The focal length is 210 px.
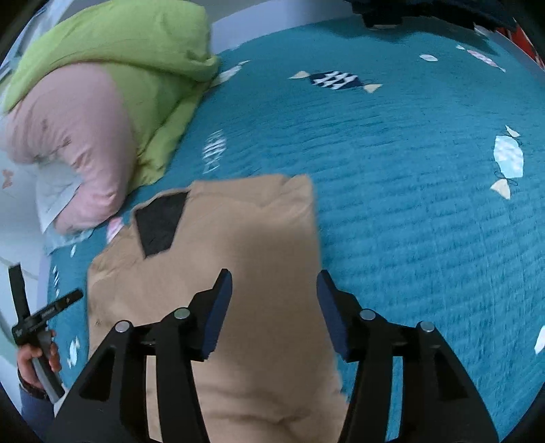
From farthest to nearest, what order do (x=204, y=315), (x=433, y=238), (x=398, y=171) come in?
1. (x=398, y=171)
2. (x=433, y=238)
3. (x=204, y=315)

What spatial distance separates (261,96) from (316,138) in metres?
0.171

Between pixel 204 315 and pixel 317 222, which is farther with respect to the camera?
pixel 317 222

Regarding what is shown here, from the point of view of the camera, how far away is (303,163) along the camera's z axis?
0.796 feet

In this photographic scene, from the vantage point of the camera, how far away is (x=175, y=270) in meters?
0.232

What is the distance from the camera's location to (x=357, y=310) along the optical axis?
0.258 feet

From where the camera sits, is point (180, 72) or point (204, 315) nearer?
point (204, 315)

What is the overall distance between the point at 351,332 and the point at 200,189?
254 millimetres

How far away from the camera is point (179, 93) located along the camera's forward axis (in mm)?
359

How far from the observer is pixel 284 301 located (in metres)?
0.173

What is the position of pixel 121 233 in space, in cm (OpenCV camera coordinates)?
(-28.0, 1.6, 32.5)

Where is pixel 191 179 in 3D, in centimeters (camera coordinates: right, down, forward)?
(-12.8, -7.2, 31.7)

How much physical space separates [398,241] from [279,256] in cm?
11.1

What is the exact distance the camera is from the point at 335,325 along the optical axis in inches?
3.16

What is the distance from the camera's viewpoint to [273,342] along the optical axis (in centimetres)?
16.1

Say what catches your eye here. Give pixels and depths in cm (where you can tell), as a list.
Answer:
- coat (238,238): 21.6 cm
- lime green jacket (129,61)
- bedspread (408,190): 18.0 cm

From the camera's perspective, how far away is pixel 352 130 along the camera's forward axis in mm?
234
